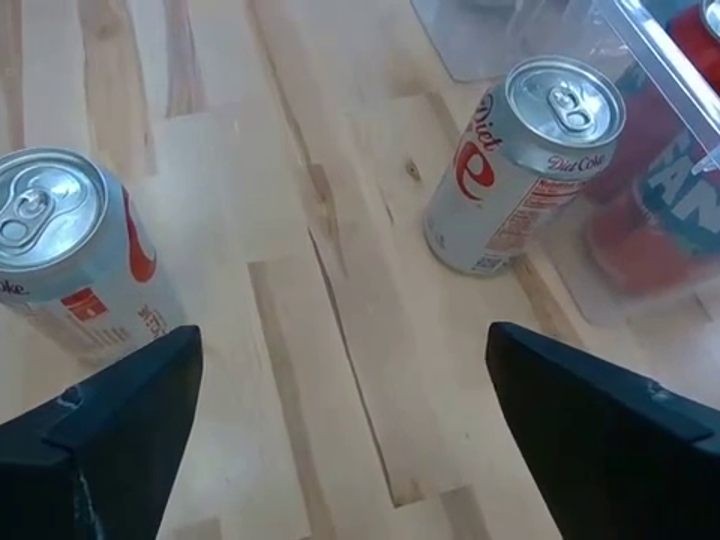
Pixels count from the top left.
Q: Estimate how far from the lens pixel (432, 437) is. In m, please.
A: Around 0.276 metres
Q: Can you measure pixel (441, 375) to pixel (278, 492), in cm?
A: Around 11.3 centimetres
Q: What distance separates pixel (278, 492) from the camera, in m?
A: Around 0.251 metres
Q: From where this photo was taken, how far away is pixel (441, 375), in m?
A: Around 0.292 metres
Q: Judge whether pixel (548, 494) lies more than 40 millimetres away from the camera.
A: Yep
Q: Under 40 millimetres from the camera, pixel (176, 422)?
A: Nope
